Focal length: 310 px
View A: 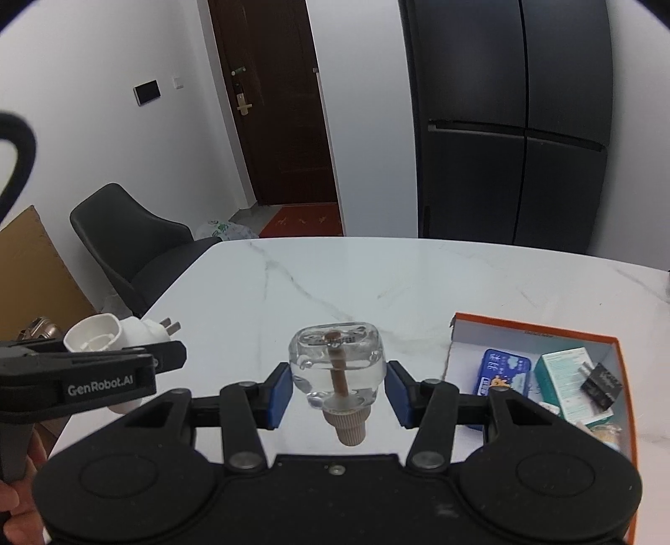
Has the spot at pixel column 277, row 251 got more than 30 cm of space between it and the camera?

Yes.

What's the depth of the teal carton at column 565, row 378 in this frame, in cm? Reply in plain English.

It's roughly 26.8 cm from the lens.

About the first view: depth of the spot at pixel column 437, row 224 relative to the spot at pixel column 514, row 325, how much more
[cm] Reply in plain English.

Around 99.7 cm deeper.

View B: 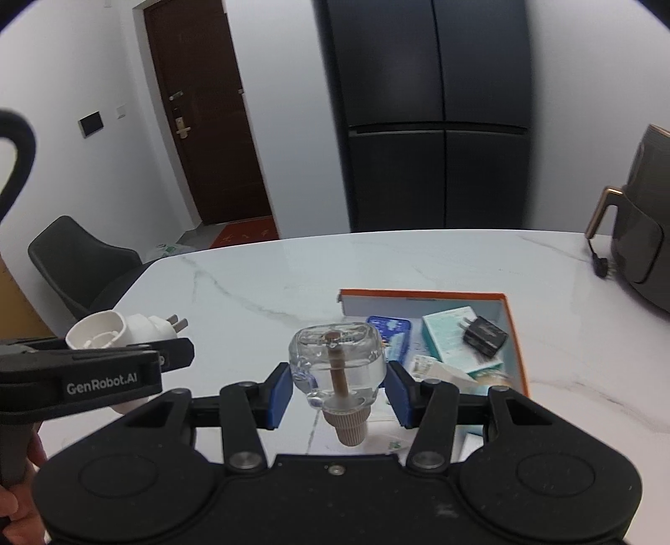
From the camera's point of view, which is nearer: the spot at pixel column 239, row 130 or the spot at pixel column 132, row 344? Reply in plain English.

Pretty sure it's the spot at pixel column 132, row 344.

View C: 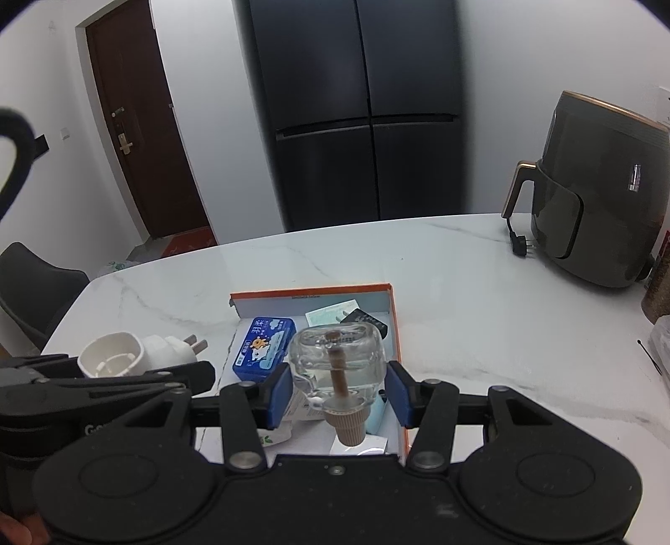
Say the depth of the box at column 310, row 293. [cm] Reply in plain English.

42.2 cm from the camera.

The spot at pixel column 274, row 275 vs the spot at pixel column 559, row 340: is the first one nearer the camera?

No.

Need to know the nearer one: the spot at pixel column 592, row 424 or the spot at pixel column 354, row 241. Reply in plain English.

The closer one is the spot at pixel column 592, row 424.

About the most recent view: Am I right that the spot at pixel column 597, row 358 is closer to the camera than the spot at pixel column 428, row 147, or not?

Yes.

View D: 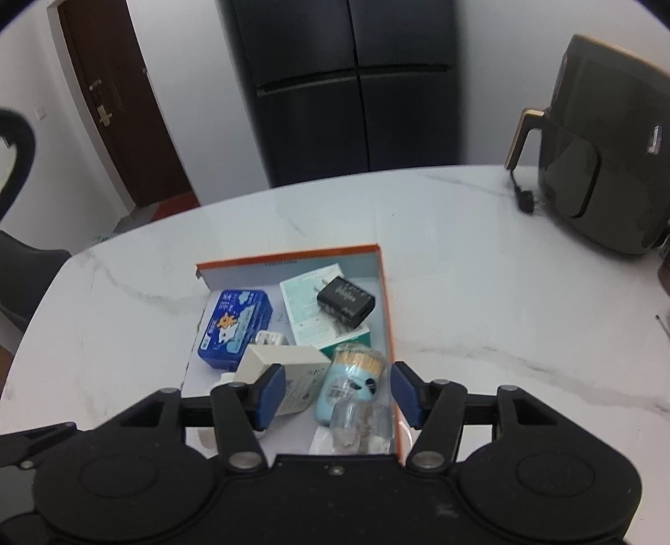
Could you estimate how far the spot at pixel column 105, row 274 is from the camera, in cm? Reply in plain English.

The camera is 48.6 cm from the spot at pixel column 105, row 274.

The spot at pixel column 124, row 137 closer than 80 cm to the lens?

No.

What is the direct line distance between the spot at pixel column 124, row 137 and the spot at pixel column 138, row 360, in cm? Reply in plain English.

It comes to 227.1 cm.

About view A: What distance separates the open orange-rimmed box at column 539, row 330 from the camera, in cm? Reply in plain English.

Around 31.4 cm.

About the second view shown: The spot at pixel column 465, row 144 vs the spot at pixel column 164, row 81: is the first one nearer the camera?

Yes.

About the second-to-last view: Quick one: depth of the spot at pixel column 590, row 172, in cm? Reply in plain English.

The spot at pixel column 590, row 172 sits about 31.7 cm away.

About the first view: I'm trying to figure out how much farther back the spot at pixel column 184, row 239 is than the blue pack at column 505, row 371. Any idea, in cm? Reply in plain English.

Looks like 101.9 cm.

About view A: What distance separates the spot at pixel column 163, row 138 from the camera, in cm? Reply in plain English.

154.4 cm from the camera.

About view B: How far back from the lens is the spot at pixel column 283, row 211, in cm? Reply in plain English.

140.0 cm.

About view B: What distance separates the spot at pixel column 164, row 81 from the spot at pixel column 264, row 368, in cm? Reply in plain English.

My estimate is 245.2 cm.

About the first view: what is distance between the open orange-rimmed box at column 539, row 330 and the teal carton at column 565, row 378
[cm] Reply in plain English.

My estimate is 6.8 cm.

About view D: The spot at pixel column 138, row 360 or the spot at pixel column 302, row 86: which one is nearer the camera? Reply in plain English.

Looks like the spot at pixel column 138, row 360.

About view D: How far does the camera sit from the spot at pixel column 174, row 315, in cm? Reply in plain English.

I'd estimate 38.4 cm.

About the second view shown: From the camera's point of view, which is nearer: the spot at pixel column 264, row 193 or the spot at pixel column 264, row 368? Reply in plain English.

The spot at pixel column 264, row 368 is the nearer one.

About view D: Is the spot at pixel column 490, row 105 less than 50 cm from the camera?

No.

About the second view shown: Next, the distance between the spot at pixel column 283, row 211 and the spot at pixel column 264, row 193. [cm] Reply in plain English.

Approximately 98.8 cm.

